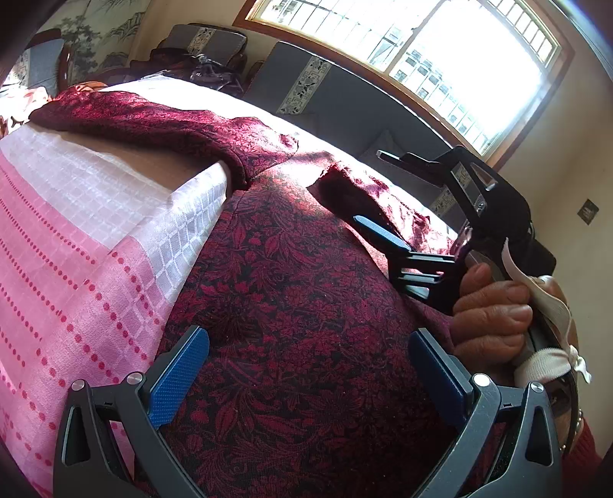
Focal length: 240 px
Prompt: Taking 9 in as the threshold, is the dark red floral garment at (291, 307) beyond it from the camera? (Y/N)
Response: N

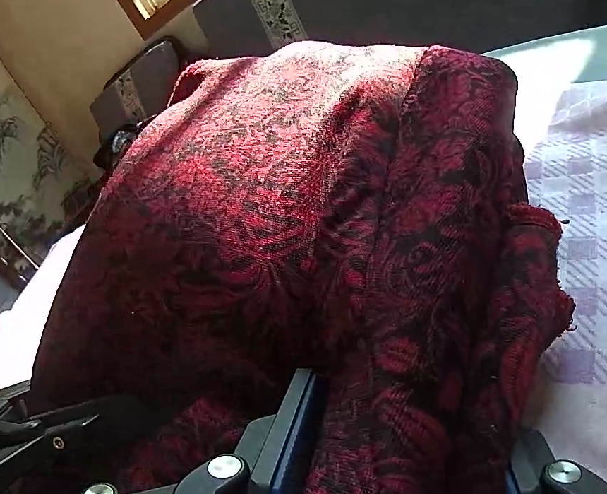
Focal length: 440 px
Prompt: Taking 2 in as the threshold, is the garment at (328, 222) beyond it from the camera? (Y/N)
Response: Y

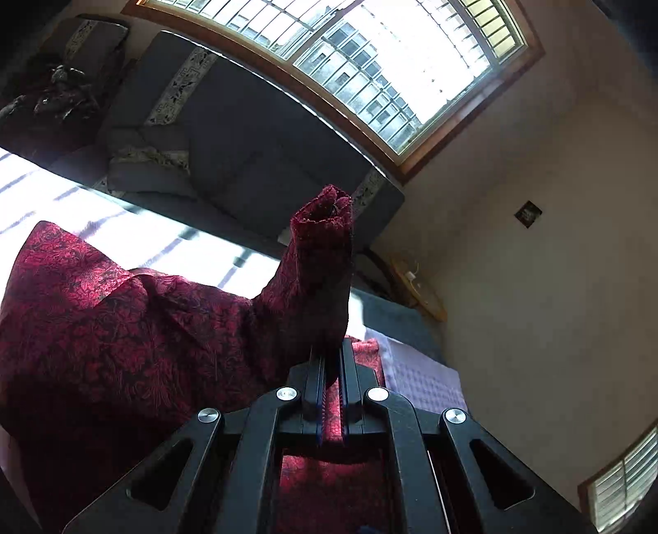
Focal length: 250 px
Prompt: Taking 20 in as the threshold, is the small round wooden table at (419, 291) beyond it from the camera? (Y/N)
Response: Y

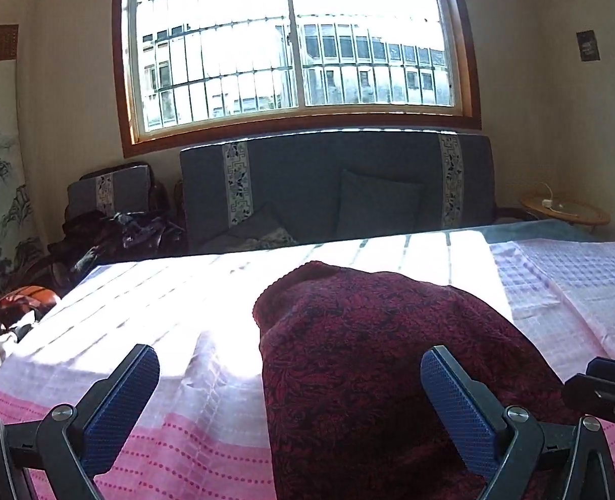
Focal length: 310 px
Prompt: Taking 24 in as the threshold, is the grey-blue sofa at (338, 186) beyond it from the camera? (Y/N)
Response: Y

